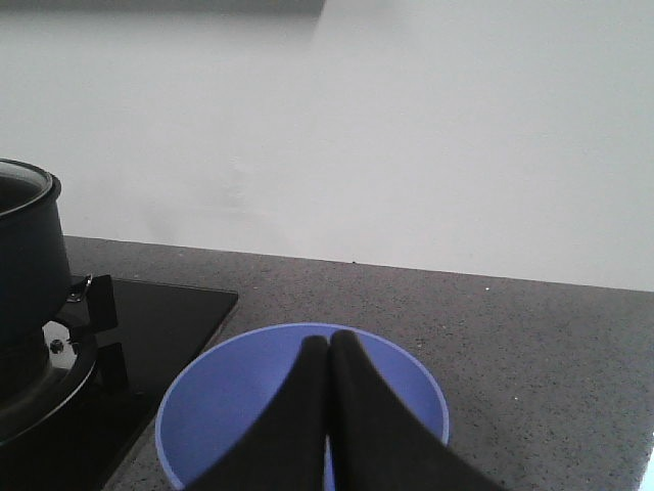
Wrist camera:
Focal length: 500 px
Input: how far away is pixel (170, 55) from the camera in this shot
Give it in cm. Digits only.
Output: 52.9
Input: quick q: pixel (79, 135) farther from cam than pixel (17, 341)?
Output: yes
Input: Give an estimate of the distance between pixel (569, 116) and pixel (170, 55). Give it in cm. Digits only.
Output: 41.3
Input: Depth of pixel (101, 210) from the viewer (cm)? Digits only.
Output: 61.0
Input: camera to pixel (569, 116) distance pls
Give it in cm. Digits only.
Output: 50.1
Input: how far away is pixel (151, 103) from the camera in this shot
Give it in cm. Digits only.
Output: 55.0
